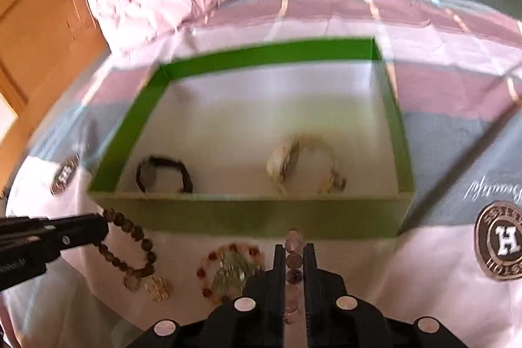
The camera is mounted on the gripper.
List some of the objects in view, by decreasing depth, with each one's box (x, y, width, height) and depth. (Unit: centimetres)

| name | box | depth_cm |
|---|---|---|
| green box | [89, 39, 325, 200] | 28.8 |
| black wristwatch | [135, 156, 58, 38] | 25.9 |

